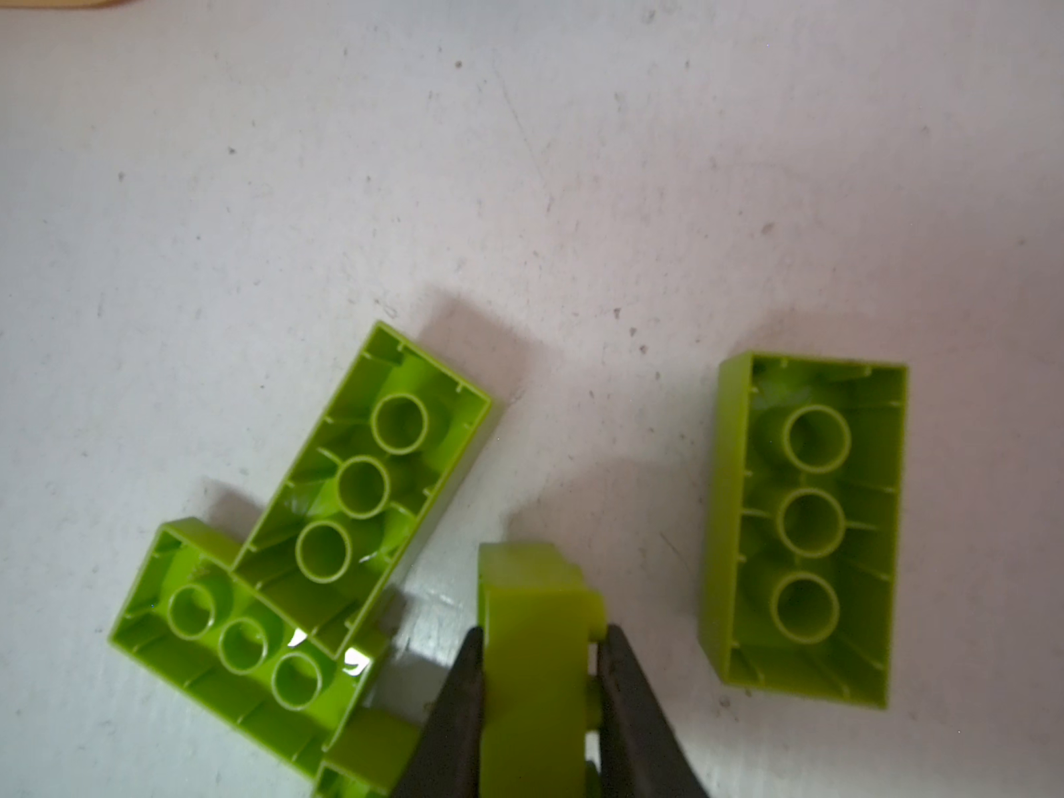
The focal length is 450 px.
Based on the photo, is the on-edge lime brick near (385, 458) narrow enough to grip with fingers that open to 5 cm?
yes
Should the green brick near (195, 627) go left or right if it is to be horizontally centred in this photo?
right
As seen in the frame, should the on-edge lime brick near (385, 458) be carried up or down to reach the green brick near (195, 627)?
down
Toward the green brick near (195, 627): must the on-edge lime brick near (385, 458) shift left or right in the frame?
left
